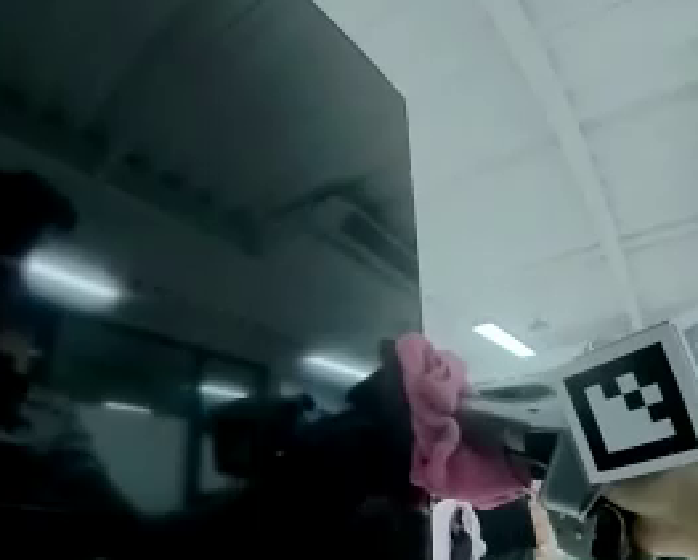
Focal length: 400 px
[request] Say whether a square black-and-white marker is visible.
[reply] Yes, there is a square black-and-white marker on the right.
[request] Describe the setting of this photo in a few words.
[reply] Indoors, under a pale ceiling
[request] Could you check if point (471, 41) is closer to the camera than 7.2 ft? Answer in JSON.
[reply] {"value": true}
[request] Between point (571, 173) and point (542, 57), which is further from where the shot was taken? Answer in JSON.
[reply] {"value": "point (571, 173)"}
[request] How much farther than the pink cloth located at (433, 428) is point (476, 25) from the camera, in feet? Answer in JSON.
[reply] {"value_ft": 3.7}
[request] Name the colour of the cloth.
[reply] Pink
